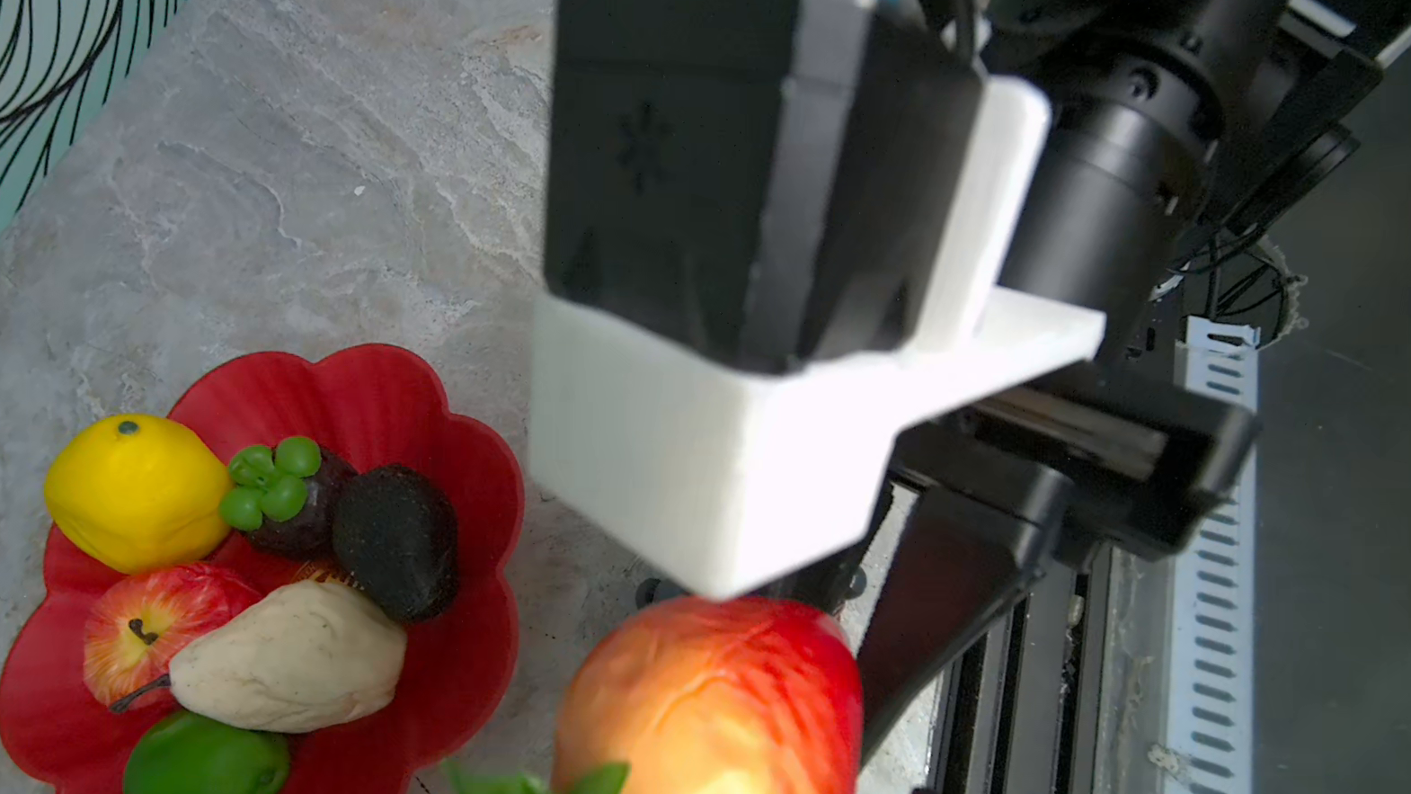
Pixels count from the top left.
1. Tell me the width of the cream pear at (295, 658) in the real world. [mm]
62 millimetres
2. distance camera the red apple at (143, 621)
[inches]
It's about 10.8 inches away.
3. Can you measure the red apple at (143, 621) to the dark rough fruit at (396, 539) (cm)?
approx 11.3 centimetres
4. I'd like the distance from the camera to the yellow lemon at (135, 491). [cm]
The depth is 27.8 centimetres.
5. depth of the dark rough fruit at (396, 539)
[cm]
It's about 29.5 centimetres away.
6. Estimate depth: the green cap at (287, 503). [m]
0.300 metres or so.
